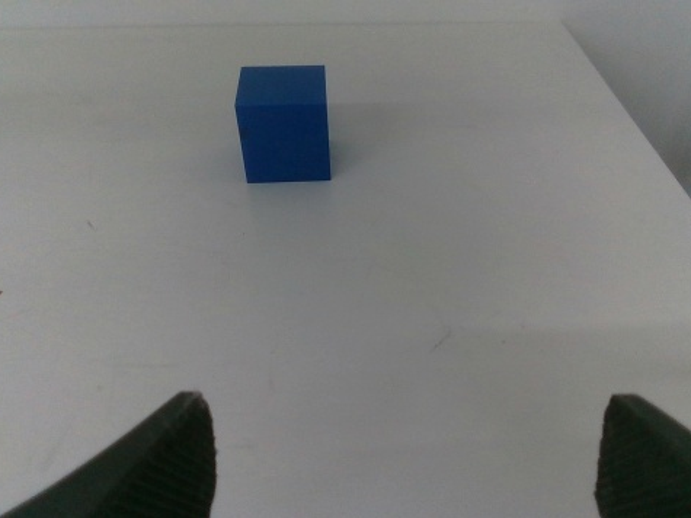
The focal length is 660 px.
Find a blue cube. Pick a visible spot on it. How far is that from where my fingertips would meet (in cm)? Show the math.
Where the fingertips would meet: at (406, 442), depth ≈ 11.9 cm
Blue cube: at (284, 124), depth ≈ 37.1 cm
Forward = object depth - fingertip depth = 37.1 - 11.9 = 25.2 cm
Right of the fingertips ≈ -5.3 cm
Down from the fingertips ≈ -11.2 cm
Distance = √(forward² + right² + down²) = √(25.2² + (-5.3)² + (-11.2)²) = 28.1 cm
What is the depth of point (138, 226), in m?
0.360
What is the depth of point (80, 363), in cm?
28.3
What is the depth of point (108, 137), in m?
0.438
